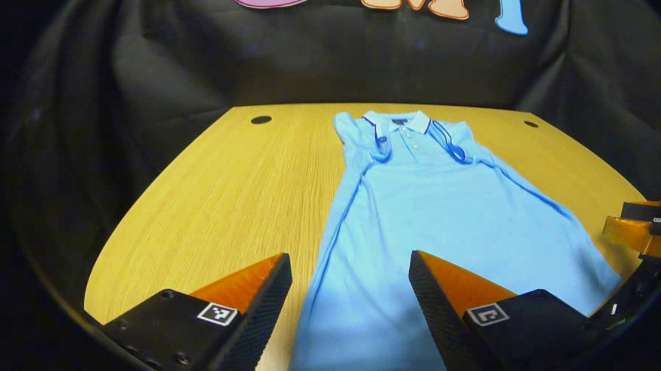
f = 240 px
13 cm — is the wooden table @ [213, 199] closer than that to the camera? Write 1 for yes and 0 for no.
0

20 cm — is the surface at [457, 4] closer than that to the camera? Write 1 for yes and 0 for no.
0

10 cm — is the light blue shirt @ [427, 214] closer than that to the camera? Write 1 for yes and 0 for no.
0

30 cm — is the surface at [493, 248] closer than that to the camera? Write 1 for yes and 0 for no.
1

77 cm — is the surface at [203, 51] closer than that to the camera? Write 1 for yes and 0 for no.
1

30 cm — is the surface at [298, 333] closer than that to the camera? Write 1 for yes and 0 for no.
1

